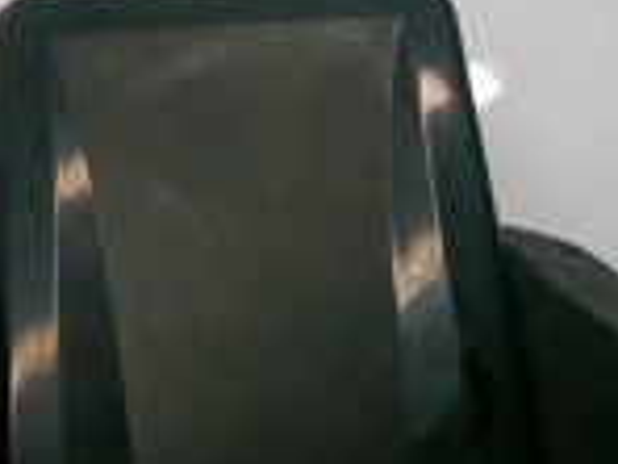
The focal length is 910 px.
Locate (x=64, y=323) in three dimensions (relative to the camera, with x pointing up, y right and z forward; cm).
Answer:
(-0.7, -2.0, 7.2)

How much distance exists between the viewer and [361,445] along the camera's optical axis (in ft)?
0.238

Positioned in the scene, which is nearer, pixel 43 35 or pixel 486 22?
pixel 43 35

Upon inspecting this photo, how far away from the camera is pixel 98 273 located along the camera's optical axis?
0.242ft

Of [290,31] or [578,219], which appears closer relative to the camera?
[290,31]

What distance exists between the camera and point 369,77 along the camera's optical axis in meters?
0.087

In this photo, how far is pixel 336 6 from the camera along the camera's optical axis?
8.9 centimetres

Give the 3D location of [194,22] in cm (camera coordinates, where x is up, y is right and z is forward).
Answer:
(2.0, -1.1, 8.6)

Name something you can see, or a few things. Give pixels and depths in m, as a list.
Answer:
- black board eraser [240, 198]: 0.079 m

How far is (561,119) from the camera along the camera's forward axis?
0.135 meters

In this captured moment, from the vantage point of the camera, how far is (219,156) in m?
0.080

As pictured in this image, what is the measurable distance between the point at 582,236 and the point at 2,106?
8.1 cm

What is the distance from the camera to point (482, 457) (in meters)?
0.075

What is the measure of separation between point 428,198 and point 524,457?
23 millimetres

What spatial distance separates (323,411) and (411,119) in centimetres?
2.9

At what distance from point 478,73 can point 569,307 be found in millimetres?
65

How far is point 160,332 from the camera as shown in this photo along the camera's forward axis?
0.074 metres
